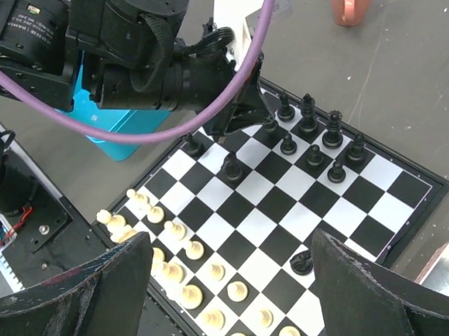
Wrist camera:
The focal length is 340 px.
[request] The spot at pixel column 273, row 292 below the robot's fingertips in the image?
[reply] Yes.
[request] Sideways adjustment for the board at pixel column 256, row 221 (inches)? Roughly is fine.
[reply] It's 1 inch right.
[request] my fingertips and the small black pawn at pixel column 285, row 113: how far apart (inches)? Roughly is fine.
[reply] 13 inches from the fingertips.
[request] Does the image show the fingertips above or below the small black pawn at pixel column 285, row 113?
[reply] The fingertips appear below the small black pawn at pixel column 285, row 113 in the image.
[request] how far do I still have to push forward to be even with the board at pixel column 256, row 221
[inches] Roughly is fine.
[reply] Estimated 6 inches.
